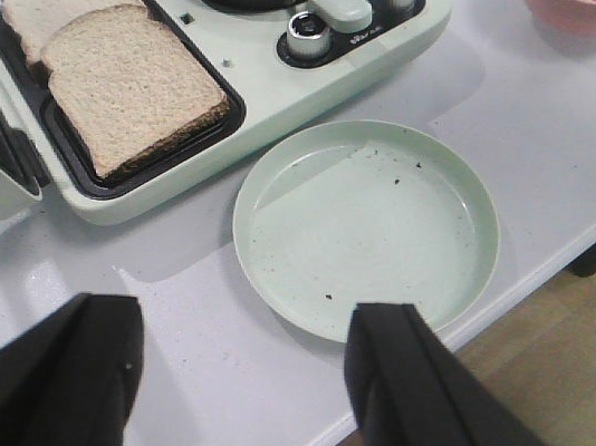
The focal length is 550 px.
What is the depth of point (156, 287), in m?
0.405
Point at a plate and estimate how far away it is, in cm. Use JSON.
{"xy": [361, 210], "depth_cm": 41.7}
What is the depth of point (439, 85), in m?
0.478
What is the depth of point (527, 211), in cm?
40.6
